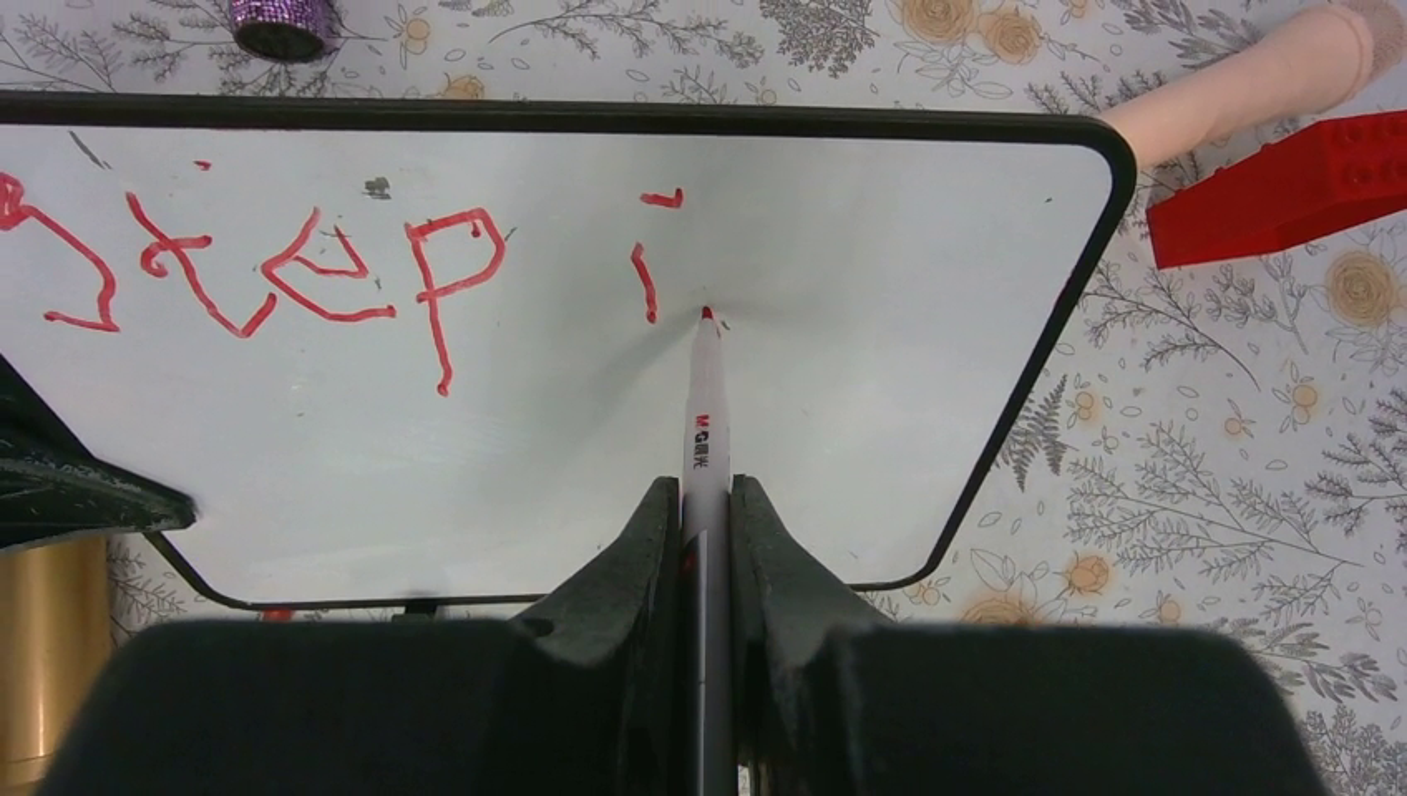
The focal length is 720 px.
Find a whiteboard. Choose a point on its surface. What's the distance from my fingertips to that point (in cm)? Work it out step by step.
Where the fingertips would meet: at (706, 494), depth ≈ 14.9 cm
Whiteboard: at (402, 465), depth ≈ 23.4 cm
Ahead = object depth - fingertip depth = 23.4 - 14.9 = 8.5 cm
Right of the fingertips ≈ -10.0 cm
Down from the fingertips ≈ 0.1 cm
Distance = √(ahead² + right² + down²) = √(8.5² + (-10.0)² + 0.1²) = 13.1 cm
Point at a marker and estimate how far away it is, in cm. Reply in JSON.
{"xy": [705, 407], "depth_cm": 15.1}
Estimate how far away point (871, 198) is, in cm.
16.9
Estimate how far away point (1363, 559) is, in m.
0.35
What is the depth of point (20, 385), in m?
0.20
